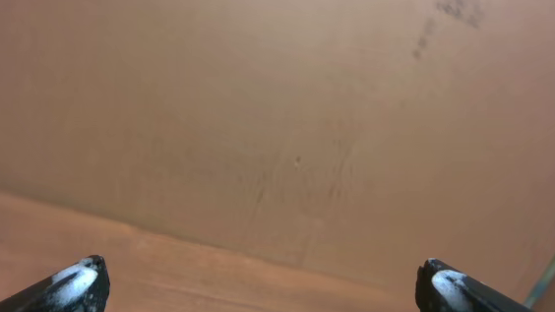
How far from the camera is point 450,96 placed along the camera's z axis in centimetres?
69.7

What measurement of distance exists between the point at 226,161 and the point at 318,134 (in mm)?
195

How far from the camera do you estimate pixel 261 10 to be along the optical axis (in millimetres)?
584

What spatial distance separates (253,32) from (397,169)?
421 millimetres

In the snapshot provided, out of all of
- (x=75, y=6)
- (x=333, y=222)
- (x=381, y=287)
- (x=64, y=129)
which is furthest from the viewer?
(x=381, y=287)

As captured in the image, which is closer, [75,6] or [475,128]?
[75,6]

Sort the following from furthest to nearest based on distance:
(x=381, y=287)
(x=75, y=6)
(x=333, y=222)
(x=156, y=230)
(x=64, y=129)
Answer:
(x=381, y=287) > (x=333, y=222) > (x=156, y=230) > (x=64, y=129) > (x=75, y=6)

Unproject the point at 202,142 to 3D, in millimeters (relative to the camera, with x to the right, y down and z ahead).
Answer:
(-147, -27, 619)

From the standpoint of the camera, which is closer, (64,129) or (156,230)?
(64,129)

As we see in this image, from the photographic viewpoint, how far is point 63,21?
1.726 feet

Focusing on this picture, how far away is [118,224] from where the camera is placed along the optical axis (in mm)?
603

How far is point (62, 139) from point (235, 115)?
12.68 inches

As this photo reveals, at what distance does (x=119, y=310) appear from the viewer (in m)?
0.416

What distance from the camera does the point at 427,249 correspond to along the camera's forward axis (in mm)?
784

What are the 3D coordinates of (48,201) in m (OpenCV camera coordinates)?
(-0.433, 0.086, 0.581)

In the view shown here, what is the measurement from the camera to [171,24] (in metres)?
0.560

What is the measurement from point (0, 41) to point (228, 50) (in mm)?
383

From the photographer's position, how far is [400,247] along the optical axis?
0.767 metres

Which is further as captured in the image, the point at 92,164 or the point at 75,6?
the point at 92,164

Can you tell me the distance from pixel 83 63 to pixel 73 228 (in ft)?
0.953

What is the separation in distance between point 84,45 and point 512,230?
103.8cm

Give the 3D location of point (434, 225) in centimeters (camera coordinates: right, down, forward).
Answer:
(37.2, 16.6, 77.1)

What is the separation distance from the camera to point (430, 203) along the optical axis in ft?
2.470
